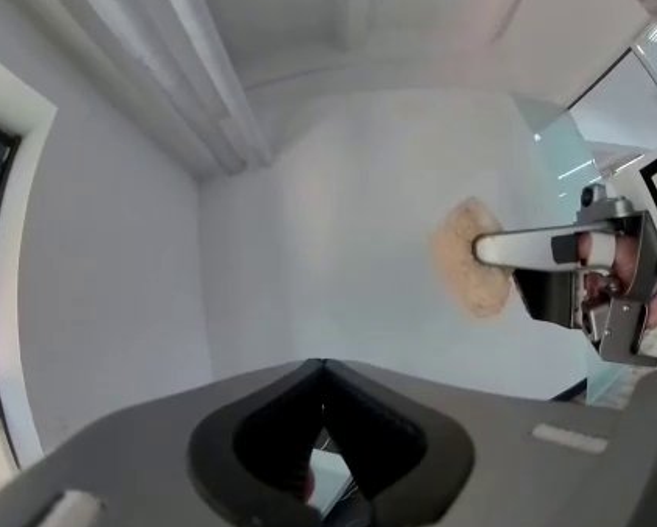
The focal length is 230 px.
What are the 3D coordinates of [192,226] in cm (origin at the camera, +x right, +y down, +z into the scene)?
(-83.9, -21.7, 130.5)

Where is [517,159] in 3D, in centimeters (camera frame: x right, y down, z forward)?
(129.1, -67.6, 126.1)

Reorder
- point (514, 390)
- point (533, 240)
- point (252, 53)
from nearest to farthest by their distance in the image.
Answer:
point (533, 240), point (514, 390), point (252, 53)

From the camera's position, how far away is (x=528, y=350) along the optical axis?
117.6 centimetres

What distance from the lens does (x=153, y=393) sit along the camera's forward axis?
0.78 meters

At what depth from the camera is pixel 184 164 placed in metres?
1.22

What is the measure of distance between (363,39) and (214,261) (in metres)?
1.99

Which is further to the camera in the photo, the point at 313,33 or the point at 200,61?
the point at 313,33

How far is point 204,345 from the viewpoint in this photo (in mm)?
1259

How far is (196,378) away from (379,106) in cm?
197.8

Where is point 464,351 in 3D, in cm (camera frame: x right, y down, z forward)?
(77.0, 50.7, 120.5)

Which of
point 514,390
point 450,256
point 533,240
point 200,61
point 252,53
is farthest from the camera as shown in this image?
point 252,53

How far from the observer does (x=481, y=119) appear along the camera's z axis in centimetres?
129.7

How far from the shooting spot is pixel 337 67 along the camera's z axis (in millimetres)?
1389

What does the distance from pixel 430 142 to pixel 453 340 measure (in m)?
1.19

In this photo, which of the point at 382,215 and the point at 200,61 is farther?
the point at 382,215

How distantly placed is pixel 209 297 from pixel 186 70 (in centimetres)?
117.5

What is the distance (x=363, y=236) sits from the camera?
1290mm

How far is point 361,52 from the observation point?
1.38 meters

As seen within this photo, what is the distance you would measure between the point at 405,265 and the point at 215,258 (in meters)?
1.11

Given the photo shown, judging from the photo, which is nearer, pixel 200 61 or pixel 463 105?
pixel 200 61

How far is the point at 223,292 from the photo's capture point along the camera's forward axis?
51.99 inches

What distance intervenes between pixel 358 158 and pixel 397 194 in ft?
1.05
